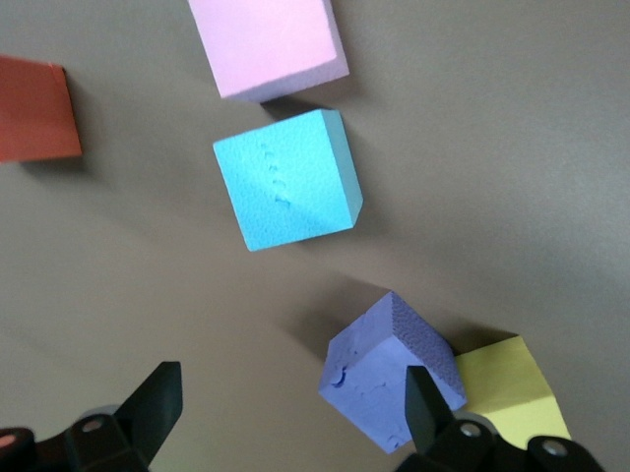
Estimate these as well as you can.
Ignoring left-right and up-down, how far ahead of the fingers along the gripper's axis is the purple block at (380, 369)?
2.0 inches.
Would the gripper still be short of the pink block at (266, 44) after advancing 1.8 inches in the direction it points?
No.
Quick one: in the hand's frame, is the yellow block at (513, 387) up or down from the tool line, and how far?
Down: 1.1 inches.
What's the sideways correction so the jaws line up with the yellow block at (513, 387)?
Right: 4.9 inches.
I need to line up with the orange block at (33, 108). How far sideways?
Left: 6.6 inches.
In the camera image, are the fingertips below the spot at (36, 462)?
No.
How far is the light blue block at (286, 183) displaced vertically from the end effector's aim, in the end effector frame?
Up: 3.5 inches.
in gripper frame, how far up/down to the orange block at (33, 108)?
Up: 5.4 inches.
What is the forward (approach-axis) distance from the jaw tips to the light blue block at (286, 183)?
1.4 inches.
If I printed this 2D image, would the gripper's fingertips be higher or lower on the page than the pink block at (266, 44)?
Lower.
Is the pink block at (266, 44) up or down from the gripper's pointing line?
Up.
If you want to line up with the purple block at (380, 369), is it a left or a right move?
Right.
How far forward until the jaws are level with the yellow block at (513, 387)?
2.2 inches.
